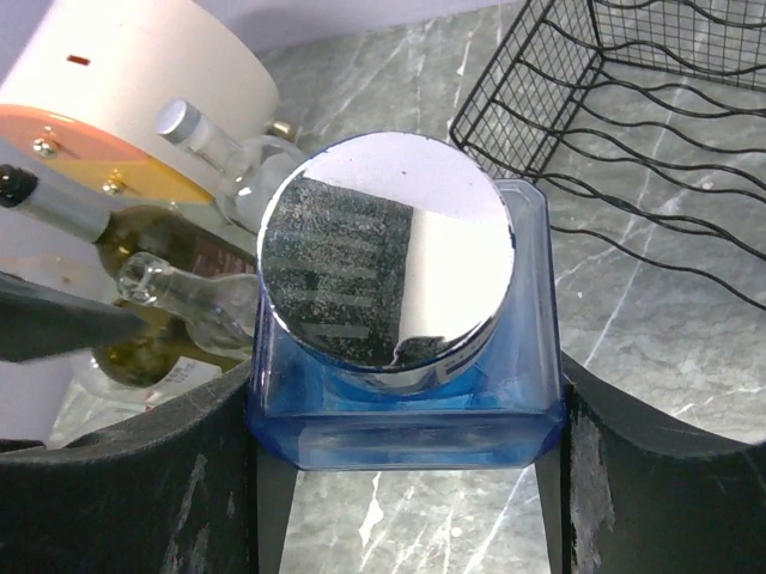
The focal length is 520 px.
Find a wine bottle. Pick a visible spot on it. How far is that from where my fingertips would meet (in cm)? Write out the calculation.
Where the fingertips would meet: pixel (420, 350), depth ≈ 14.9 cm
Wine bottle: pixel (144, 227), depth ≈ 41.2 cm
Ahead = object depth - fingertip depth = 41.2 - 14.9 = 26.3 cm
Right of the fingertips ≈ -23.1 cm
Down from the fingertips ≈ -6.4 cm
Total distance = √(ahead² + right² + down²) = √(26.3² + (-23.1)² + (-6.4)²) = 35.6 cm
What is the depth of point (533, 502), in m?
0.414
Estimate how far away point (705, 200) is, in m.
0.438
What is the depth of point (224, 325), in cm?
35.3
